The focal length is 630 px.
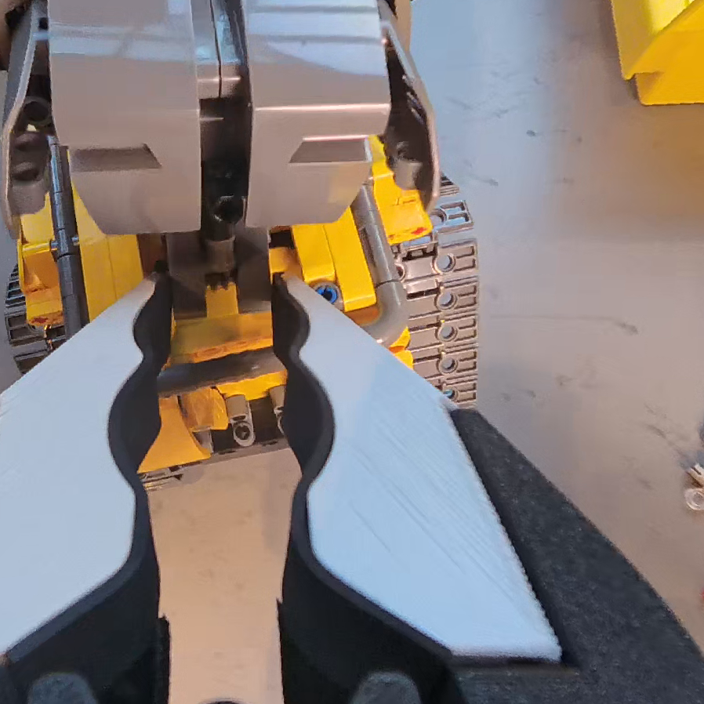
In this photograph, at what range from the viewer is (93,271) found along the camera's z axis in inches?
6.05

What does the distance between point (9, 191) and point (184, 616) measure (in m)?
0.186

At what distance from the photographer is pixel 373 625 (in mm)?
69

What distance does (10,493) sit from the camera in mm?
73

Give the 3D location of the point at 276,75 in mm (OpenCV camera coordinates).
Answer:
(-13, -46, 103)

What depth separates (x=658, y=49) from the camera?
27.2cm

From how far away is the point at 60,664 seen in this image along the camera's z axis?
0.199 ft

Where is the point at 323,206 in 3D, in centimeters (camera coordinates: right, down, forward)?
(-0.7, -2.9, 12.5)

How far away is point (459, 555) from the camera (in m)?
0.077

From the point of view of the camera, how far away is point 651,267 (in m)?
0.294

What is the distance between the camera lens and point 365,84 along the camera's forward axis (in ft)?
0.351

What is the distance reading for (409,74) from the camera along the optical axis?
12.2cm

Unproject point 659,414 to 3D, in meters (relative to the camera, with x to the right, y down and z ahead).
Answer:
(0.115, 0.024, 0.276)
